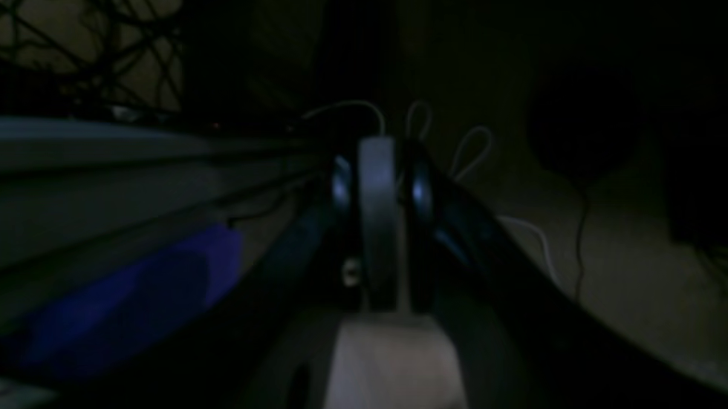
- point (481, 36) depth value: 65.7 cm.
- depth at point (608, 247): 68.1 cm.
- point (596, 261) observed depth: 68.7 cm.
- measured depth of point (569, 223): 69.5 cm.
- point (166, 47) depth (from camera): 73.5 cm.
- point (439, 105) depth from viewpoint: 68.5 cm.
